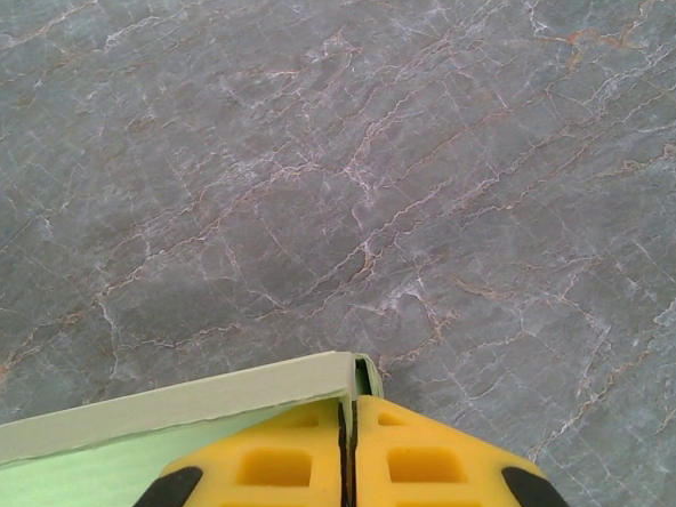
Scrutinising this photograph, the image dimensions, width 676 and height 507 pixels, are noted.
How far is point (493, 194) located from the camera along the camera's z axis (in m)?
0.23

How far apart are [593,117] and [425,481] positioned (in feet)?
0.77

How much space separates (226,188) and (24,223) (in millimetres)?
116

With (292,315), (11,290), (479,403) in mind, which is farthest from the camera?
(11,290)

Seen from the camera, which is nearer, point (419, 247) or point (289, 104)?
point (419, 247)

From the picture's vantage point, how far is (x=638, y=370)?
19.6 centimetres

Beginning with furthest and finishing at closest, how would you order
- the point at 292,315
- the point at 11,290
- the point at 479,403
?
the point at 11,290 → the point at 292,315 → the point at 479,403

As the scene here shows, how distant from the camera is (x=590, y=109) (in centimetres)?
23.7

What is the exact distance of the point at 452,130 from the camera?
24.2 cm

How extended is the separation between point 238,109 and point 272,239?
0.09m

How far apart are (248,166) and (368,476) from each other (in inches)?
8.18

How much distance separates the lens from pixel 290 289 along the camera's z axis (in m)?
0.23

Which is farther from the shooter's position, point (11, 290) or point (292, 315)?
point (11, 290)

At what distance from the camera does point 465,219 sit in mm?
226

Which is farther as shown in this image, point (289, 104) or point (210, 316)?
point (289, 104)

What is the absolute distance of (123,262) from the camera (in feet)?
0.78

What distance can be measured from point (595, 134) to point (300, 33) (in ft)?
0.59

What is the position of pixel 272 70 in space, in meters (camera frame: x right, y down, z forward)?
(-0.039, -0.110, 0.266)

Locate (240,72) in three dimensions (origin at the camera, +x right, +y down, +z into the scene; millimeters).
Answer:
(-59, -109, 268)

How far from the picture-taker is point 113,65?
280 mm

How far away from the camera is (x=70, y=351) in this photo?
0.23 metres

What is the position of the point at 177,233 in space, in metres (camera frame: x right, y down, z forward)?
(-0.086, -0.011, 0.241)

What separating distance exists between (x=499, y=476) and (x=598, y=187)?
0.681 ft
